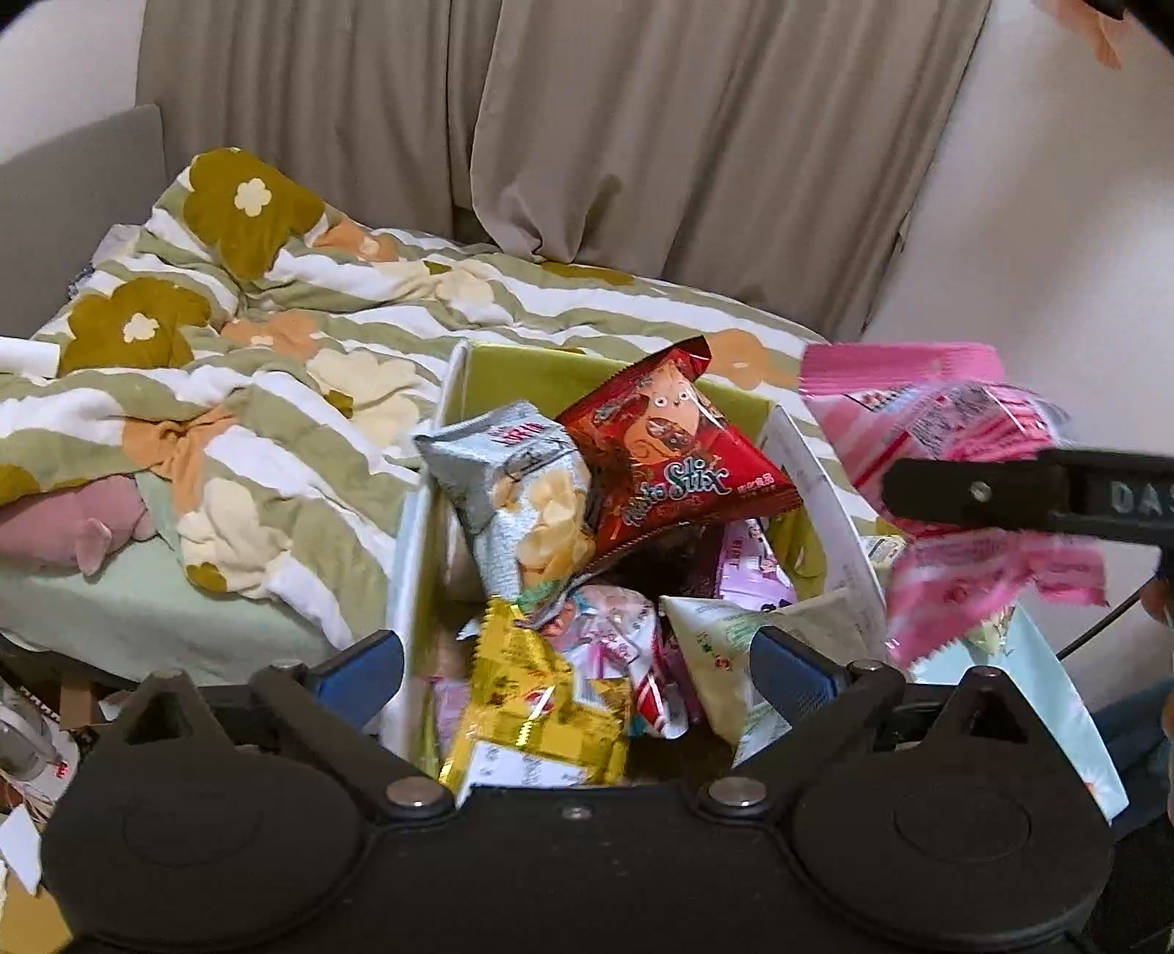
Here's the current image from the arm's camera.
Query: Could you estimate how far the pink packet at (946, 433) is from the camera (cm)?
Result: ~13.9cm.
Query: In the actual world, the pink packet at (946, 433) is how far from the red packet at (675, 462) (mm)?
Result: ~144mm.
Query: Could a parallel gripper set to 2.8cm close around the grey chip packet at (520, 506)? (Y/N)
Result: N.
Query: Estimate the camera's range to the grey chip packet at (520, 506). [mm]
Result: ~245mm.
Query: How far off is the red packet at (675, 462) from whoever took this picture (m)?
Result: ~0.267m.
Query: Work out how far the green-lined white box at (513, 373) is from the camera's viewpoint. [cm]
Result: ~36.1cm.
